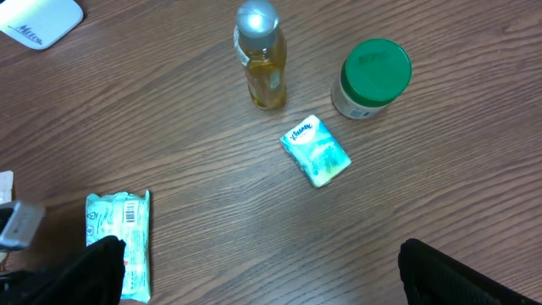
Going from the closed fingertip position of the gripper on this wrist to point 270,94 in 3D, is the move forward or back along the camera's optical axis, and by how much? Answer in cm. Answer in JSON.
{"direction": "forward", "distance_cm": 20.4}

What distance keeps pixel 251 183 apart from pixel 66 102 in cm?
27.8

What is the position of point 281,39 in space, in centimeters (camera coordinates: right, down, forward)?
(1.0, -9.2, 22.6)

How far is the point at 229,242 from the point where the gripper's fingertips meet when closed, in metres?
0.263

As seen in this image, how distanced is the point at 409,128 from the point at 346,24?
160 millimetres

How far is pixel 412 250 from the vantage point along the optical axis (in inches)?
3.45

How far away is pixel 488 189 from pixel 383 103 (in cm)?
18.6

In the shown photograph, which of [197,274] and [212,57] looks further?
[212,57]

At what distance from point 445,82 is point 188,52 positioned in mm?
339

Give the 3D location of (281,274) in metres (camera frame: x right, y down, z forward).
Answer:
(0.015, 0.150, 0.334)

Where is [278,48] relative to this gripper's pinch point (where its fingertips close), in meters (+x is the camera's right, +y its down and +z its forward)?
(0.008, -0.120, 0.133)

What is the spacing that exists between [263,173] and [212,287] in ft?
0.503

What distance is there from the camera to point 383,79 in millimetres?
269

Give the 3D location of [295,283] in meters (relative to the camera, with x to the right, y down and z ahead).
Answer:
(0.033, 0.160, 0.332)

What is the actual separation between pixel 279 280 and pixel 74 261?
0.973 ft

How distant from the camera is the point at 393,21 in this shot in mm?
362

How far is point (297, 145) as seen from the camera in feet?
1.058

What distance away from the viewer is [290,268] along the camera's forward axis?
33.4 centimetres

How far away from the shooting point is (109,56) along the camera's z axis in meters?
0.377

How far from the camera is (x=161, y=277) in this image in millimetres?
340

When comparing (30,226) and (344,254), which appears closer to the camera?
(30,226)

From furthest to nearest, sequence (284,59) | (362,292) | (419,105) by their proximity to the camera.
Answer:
(419,105), (362,292), (284,59)

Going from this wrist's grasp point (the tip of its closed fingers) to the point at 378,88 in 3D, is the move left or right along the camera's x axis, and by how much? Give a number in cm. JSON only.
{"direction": "right", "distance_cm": 10.8}

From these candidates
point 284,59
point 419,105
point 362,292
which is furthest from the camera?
point 419,105

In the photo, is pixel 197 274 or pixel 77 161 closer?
pixel 197 274

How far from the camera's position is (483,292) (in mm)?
61

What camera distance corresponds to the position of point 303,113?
0.355 m
